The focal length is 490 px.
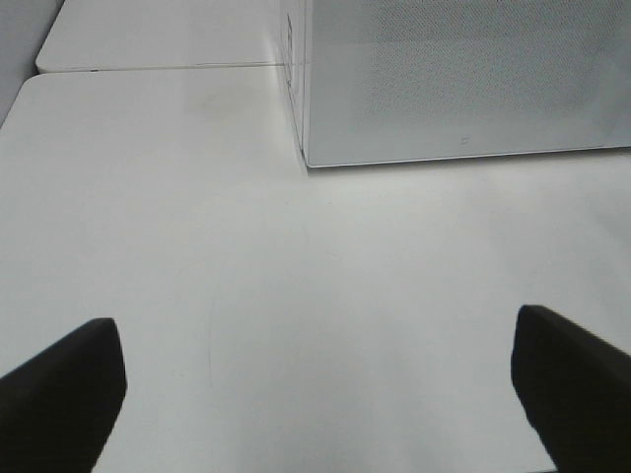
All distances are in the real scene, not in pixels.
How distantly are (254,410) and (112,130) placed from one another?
0.308 m

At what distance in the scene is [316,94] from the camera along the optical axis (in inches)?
14.77

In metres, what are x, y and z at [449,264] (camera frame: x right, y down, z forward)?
(0.105, 0.038, 0.377)

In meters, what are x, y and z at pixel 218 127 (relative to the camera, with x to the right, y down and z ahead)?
(-0.094, -0.086, 0.480)

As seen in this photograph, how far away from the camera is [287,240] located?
15.31 inches

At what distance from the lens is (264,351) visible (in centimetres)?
32.6

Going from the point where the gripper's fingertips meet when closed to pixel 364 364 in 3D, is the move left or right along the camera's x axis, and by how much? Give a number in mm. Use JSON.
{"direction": "right", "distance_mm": 33}

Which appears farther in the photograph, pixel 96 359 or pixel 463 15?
pixel 463 15

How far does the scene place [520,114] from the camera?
0.413 metres

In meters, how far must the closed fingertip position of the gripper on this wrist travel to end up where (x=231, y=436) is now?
0.203

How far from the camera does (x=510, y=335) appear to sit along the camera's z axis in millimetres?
339

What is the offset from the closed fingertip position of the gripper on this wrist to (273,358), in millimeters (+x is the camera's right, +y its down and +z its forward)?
(-27, 63, 202)

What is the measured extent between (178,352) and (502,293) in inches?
9.21

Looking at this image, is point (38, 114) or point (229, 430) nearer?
point (229, 430)

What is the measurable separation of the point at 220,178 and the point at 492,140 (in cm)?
24.4

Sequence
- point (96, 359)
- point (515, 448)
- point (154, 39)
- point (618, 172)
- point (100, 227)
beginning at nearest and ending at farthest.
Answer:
1. point (96, 359)
2. point (515, 448)
3. point (100, 227)
4. point (618, 172)
5. point (154, 39)

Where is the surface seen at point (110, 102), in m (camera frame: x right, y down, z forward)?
(-0.207, -0.115, 0.501)

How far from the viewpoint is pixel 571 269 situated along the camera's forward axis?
1.237ft

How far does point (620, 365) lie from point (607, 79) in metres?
0.380

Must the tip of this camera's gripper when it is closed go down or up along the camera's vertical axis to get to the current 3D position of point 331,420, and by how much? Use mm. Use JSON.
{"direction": "down", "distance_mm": 93}

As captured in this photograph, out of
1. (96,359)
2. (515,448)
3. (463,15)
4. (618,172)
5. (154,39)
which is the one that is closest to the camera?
(96,359)

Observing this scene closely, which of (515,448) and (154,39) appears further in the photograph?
(154,39)

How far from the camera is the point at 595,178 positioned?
1.461 ft

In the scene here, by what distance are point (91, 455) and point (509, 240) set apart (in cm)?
35.6

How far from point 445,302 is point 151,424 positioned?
0.211 meters

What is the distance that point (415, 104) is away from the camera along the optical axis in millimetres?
392

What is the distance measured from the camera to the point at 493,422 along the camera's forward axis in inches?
11.77
